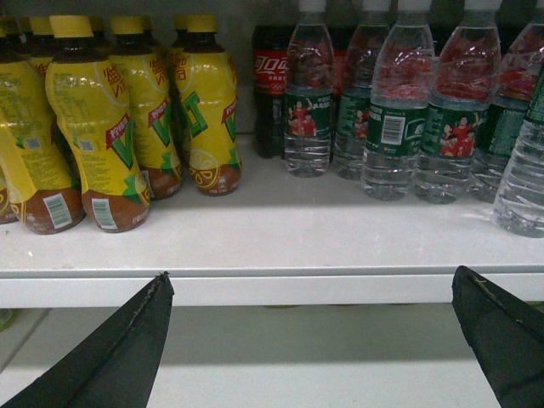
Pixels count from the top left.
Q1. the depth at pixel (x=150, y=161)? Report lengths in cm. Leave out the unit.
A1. 40.4

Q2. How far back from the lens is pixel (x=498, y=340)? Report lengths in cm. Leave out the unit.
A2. 8.3

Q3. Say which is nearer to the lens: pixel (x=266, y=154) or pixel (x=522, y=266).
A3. pixel (x=522, y=266)

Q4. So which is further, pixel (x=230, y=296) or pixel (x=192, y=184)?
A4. pixel (x=192, y=184)

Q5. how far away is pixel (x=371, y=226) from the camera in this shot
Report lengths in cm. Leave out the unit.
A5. 38.4

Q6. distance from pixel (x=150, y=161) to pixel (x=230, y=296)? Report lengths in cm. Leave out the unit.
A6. 19.3

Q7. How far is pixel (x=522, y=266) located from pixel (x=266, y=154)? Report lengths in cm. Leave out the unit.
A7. 37.0

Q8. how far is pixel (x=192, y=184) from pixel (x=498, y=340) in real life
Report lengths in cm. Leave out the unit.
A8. 43.2

